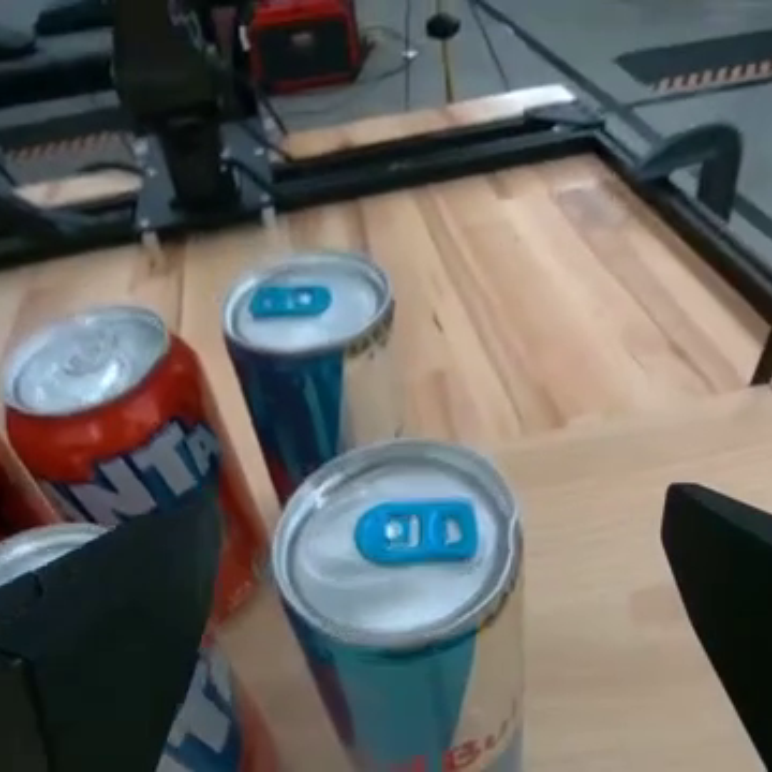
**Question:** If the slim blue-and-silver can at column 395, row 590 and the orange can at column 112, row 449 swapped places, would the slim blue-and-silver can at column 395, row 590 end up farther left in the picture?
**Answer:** yes

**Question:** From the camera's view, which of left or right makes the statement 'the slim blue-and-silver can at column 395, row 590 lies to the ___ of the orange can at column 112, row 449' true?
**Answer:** right

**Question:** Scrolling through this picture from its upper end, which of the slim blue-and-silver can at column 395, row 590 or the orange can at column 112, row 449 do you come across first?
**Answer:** the orange can

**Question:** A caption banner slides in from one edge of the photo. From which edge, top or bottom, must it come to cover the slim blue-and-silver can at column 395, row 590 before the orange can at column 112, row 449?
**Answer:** bottom

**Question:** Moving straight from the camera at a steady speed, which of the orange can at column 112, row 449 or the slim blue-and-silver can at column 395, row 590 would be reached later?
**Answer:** the orange can

